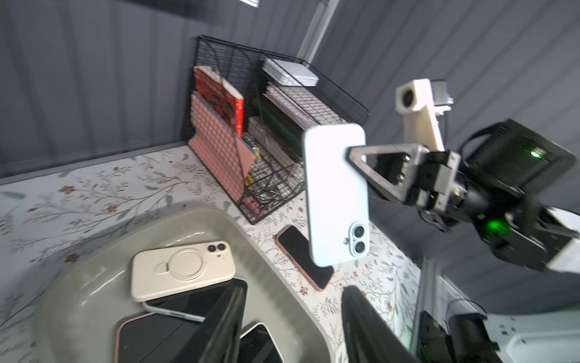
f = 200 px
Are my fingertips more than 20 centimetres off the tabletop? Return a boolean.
true
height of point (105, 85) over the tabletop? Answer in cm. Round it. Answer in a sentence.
Its height is 14 centimetres.
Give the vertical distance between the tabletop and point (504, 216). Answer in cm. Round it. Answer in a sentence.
Its height is 33 centimetres.
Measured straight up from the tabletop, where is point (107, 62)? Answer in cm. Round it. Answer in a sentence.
It's 18 centimetres up.
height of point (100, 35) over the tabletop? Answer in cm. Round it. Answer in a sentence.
It's 22 centimetres up.
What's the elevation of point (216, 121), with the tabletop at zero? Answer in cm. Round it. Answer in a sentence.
It's 13 centimetres up.
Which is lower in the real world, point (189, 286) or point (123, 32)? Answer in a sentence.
It's point (189, 286).
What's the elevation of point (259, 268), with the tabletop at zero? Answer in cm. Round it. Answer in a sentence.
It's 4 centimetres up.
